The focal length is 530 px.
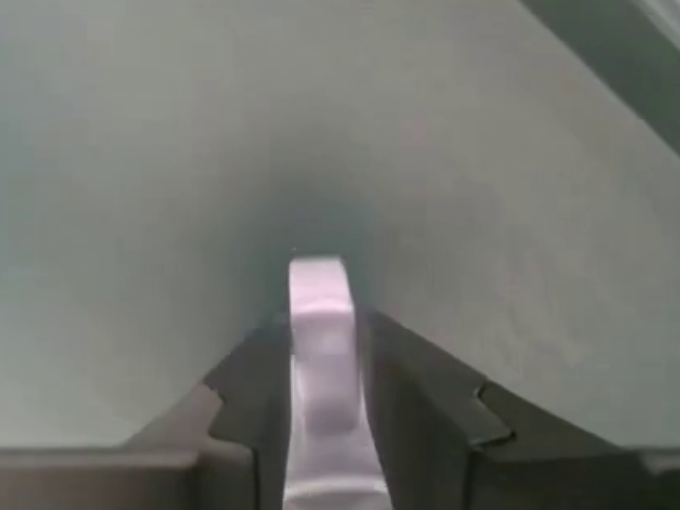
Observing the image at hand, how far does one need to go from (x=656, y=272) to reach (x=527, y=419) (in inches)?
5.77

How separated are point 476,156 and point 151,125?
0.353 ft

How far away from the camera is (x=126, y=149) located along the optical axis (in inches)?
6.77

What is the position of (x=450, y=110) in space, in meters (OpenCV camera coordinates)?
(0.035, -0.047, 0.178)

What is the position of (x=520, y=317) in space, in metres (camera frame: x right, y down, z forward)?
(0.060, 0.021, 0.190)

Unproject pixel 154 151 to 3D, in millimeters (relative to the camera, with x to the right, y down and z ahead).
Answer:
(-62, -35, 173)

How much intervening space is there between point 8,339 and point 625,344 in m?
0.216

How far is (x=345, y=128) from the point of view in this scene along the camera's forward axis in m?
0.176

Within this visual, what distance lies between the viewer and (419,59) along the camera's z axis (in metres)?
0.174

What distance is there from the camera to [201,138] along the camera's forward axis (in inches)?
6.83

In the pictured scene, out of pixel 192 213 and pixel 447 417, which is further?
pixel 192 213

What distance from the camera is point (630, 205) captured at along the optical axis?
0.612ft

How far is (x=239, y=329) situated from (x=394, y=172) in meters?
0.075

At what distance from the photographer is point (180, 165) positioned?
0.572 ft

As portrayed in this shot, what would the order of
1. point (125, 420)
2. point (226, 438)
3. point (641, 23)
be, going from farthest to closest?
point (125, 420)
point (641, 23)
point (226, 438)

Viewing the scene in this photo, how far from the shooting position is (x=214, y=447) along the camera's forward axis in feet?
0.186

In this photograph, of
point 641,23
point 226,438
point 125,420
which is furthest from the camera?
point 125,420

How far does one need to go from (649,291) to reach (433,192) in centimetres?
8.0

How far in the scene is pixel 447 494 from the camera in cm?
6.9

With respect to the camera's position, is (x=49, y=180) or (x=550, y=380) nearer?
(x=49, y=180)

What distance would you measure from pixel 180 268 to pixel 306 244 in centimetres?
4.4

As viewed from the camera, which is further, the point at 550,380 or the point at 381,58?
the point at 550,380

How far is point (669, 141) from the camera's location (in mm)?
183
